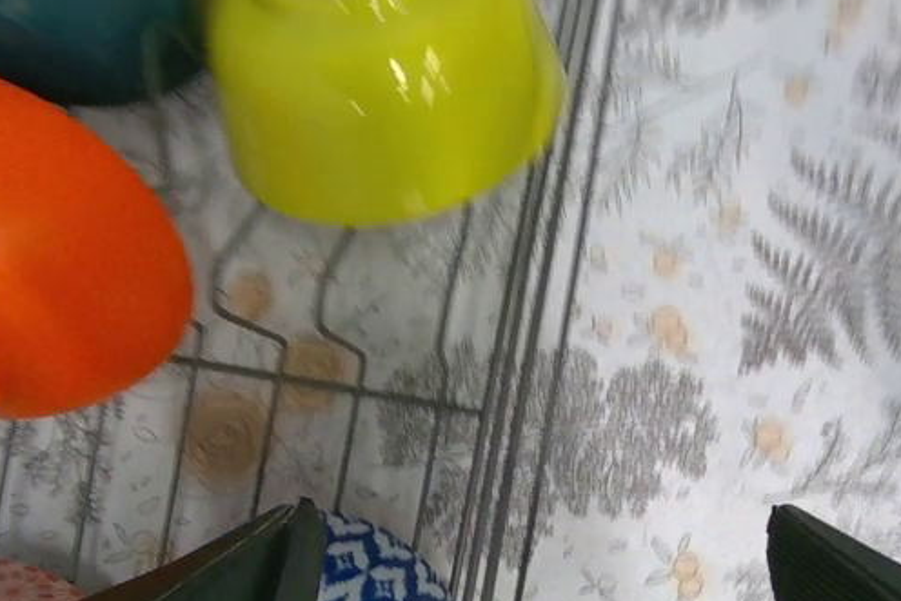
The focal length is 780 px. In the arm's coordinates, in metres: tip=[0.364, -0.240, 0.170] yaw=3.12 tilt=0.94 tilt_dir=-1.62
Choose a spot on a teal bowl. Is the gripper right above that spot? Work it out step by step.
Teal bowl: at (84, 35)
Going straight down, the gripper lands at: (530, 490)
Offset right in the picture ≈ -0.124 m
Offset up in the picture ≈ 0.126 m
Picture right, in the arm's axes = (cos(yaw), sin(yaw)) = (cos(3.12), sin(3.12)) = (-1.000, 0.022)
Picture up, in the arm's axes = (-sin(yaw), cos(yaw)) = (-0.022, -1.000)
Move = offset right × picture right + offset up × picture up = -0.124 × (-1.000, 0.022) + 0.126 × (-0.022, -1.000) = (0.121, -0.129) m
New position = tip + move = (0.364, -0.240) + (0.121, -0.129) = (0.485, -0.369) m
Length of the move = √(0.121² + (-0.129)²) = 0.177 m
Lined up (within 0.02 m)? 0.177 ≥ 0.02, so no
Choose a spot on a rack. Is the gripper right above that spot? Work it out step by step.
Rack: at (351, 393)
Going straight down, the gripper lands at: (530, 490)
Offset right in the picture ≈ -0.071 m
Offset up in the picture ≈ 0.037 m
Picture right, in the arm's axes = (cos(yaw), sin(yaw)) = (cos(3.12), sin(3.12)) = (-1.000, 0.022)
Picture up, in the arm's axes = (-sin(yaw), cos(yaw)) = (-0.022, -1.000)
Move = offset right × picture right + offset up × picture up = -0.071 × (-1.000, 0.022) + 0.037 × (-0.022, -1.000) = (0.070, -0.039) m
New position = tip + move = (0.364, -0.240) + (0.070, -0.039) = (0.434, -0.279) m
Length of the move = √(0.070² + (-0.039)²) = 0.080 m
Lined up (within 0.02 m)? 0.080 ≥ 0.02, so no
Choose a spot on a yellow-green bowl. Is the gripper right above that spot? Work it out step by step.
Yellow-green bowl: at (389, 69)
Going straight down, the gripper lands at: (530, 490)
Offset right in the picture ≈ -0.039 m
Offset up in the picture ≈ 0.114 m
Picture right, in the arm's axes = (cos(yaw), sin(yaw)) = (cos(3.12), sin(3.12)) = (-1.000, 0.022)
Picture up, in the arm's axes = (-sin(yaw), cos(yaw)) = (-0.022, -1.000)
Move = offset right × picture right + offset up × picture up = -0.039 × (-1.000, 0.022) + 0.114 × (-0.022, -1.000) = (0.036, -0.115) m
New position = tip + move = (0.364, -0.240) + (0.036, -0.115) = (0.400, -0.355) m
Length of the move = √(0.036² + (-0.115)²) = 0.121 m
Lined up (within 0.02 m)? 0.121 ≥ 0.02, so no
